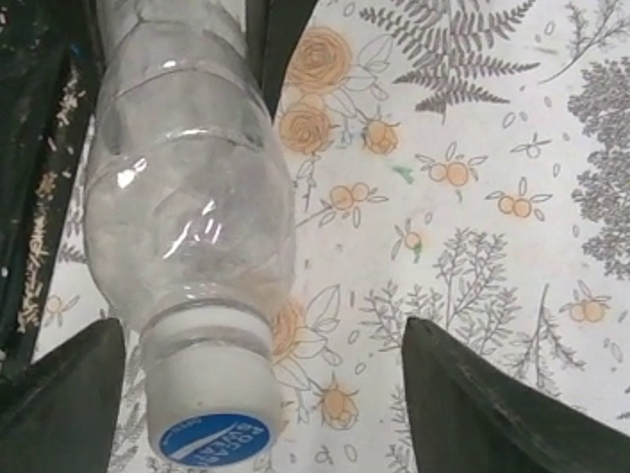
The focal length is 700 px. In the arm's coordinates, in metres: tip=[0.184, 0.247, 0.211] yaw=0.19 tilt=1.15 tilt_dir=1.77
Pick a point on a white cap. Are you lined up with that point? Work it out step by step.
White cap: pixel (211, 393)
Where the gripper would land if lowered straight down: (265, 341)
Gap right in the picture: about -0.011 m
Gap up in the picture: about -0.012 m
Picture right, in the arm's axes = (cos(yaw), sin(yaw)) = (cos(0.19), sin(0.19)) = (0.982, 0.189)
Picture up, in the arm's axes = (-sin(yaw), cos(yaw)) = (-0.189, 0.982)
Move = gap right * picture right + gap up * picture up = -0.011 * (0.982, 0.189) + (-0.012) * (-0.189, 0.982) = (-0.009, -0.014) m
New position = tip + move = (0.184, 0.247) + (-0.009, -0.014) = (0.175, 0.233) m
Length of the move = sqrt((-0.009)^2 + (-0.014)^2) = 0.017 m
Lined up (within 0.02 m)? 0.017 < 0.02, so yes
